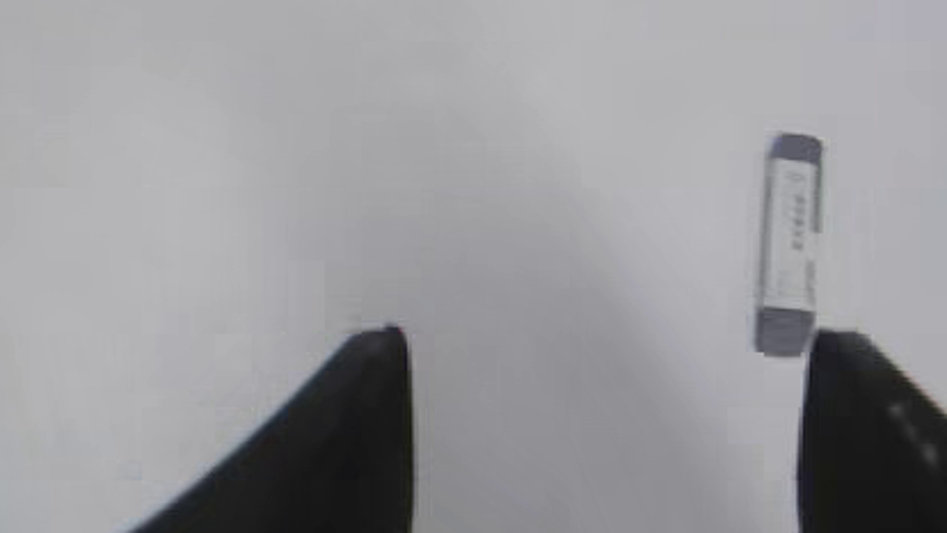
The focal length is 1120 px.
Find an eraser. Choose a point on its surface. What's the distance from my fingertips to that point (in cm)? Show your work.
Where the fingertips would meet: pixel (601, 407), depth ≈ 12.0 cm
Eraser: pixel (788, 245), depth ≈ 31.7 cm
Ahead = object depth - fingertip depth = 31.7 - 12.0 = 19.7 cm
Right of the fingertips ≈ 5.6 cm
Down from the fingertips ≈ 0.6 cm
Straight-line distance = sqrt(ahead^2 + right^2 + down^2) = sqrt(19.7^2 + 5.6^2 + 0.6^2) = 20.5 cm
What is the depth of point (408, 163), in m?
0.31
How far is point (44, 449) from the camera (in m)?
0.28
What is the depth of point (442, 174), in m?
0.32
